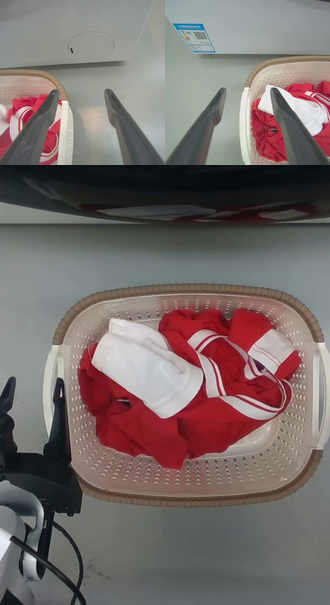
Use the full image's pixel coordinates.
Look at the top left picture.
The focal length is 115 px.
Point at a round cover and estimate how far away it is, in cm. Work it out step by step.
Pixel: (91, 46)
Edge pixels: (68, 49), (113, 43)
Apparent size = √((113 − 68)² + (49 − 43)²) = 45 px
Physical size ≈ 10.8 cm
Depth = focal length × physical size / apparent size = 115 × 10.8 / 45 = 27.6 cm
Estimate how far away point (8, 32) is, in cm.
23.2
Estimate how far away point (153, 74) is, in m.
0.345
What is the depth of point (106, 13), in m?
0.201
